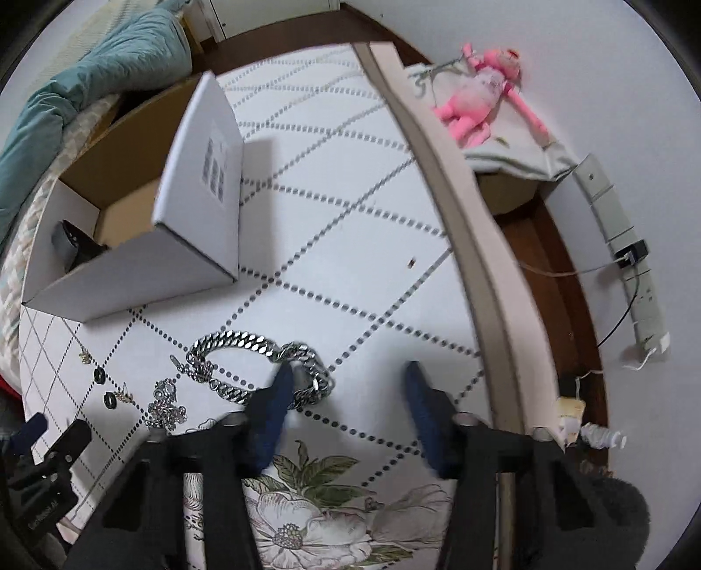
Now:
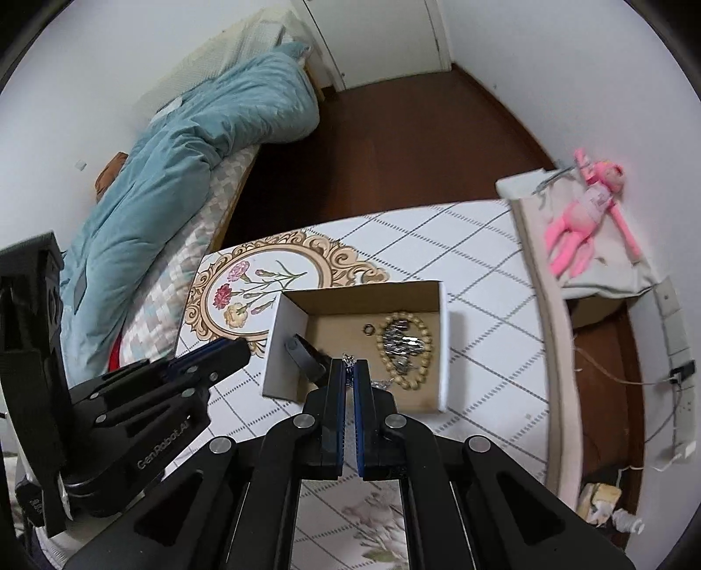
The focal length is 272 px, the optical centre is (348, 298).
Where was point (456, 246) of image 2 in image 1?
[271, 84]
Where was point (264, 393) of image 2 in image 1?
[24, 300]
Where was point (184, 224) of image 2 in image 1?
[36, 183]
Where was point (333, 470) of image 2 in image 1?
on the gripper
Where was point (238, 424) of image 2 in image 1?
[52, 375]
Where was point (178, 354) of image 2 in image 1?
[20, 317]
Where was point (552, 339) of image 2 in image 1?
[429, 151]
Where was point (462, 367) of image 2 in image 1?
[267, 205]
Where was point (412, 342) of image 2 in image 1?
hidden
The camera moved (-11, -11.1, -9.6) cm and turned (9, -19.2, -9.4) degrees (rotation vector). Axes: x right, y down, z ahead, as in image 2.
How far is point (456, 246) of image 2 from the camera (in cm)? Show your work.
In image 1: (271, 84)
Lens distortion: too large to triangulate
Depth ~ 33.0 cm
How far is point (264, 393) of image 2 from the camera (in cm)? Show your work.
In image 1: (24, 300)
Lens distortion: too large to triangulate
Depth ~ 25.6 cm
